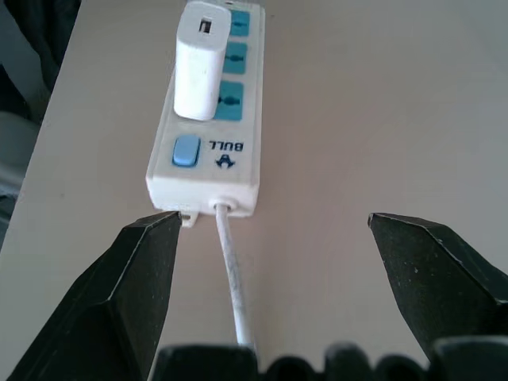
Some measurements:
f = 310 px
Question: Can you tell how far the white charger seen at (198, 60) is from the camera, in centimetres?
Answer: Somewhere near 14.6 centimetres.

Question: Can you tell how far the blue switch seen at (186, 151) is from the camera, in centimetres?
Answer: Somewhere near 16.2 centimetres.

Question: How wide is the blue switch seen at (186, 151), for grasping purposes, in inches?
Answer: Around 0.5 inches, I'd say.

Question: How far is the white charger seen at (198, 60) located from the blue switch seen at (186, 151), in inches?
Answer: About 1.7 inches apart.

